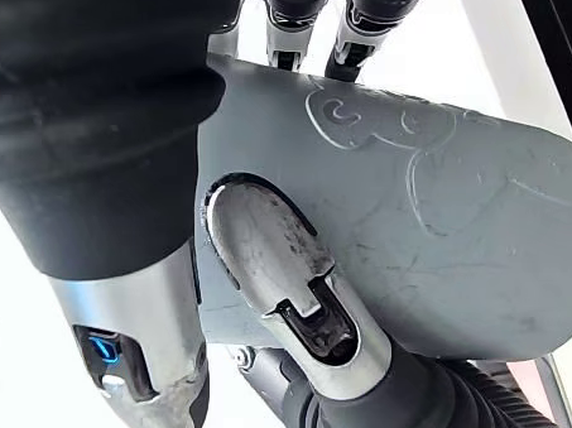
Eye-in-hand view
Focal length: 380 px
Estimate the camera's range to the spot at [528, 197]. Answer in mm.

It's roughly 122 mm from the lens.

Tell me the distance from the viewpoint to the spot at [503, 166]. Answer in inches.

I'd say 4.9 in.

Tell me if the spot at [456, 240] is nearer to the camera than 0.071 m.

no

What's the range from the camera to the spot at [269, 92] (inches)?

4.3 in or so.

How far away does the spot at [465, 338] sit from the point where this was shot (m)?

Estimated at 0.121 m.

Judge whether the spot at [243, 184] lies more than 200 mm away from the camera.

no

